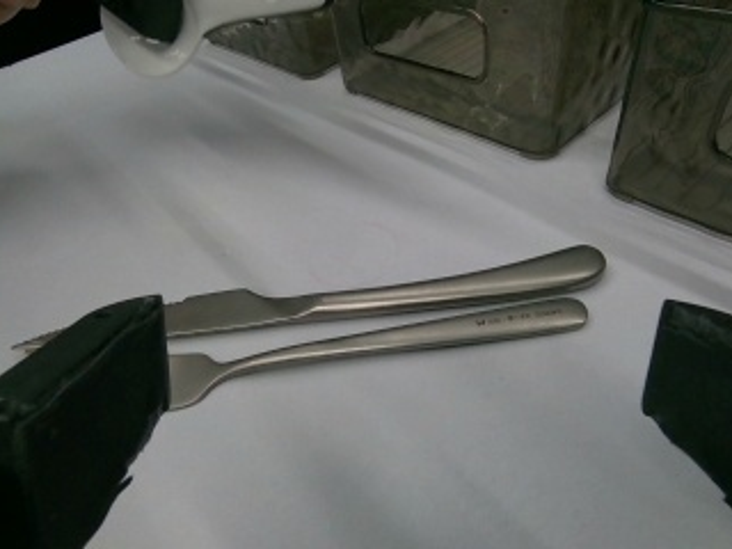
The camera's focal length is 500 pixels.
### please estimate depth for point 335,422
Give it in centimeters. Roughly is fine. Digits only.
16

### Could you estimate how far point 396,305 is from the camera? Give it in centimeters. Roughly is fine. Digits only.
18

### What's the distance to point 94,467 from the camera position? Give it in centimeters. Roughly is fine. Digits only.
7

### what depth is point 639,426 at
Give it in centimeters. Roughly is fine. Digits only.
14

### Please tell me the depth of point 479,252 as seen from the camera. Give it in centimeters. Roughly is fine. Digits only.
20

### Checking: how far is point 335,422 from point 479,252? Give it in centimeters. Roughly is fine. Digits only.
9

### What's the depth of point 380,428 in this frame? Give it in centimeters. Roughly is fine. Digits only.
15

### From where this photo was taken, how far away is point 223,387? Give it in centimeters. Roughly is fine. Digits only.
17

